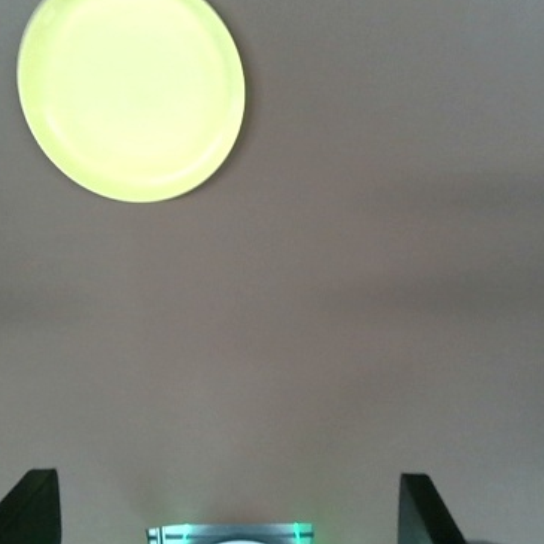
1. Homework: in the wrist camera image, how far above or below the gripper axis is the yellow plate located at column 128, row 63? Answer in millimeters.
199 millimeters up.
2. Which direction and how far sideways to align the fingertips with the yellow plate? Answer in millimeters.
105 millimeters to the left.
